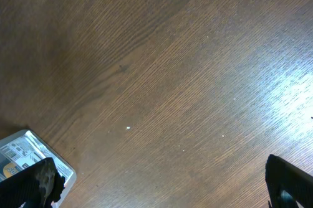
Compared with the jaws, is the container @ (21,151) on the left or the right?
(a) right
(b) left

(b)

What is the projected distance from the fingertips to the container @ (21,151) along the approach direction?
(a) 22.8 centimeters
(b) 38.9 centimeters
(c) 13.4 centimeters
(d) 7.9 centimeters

(c)

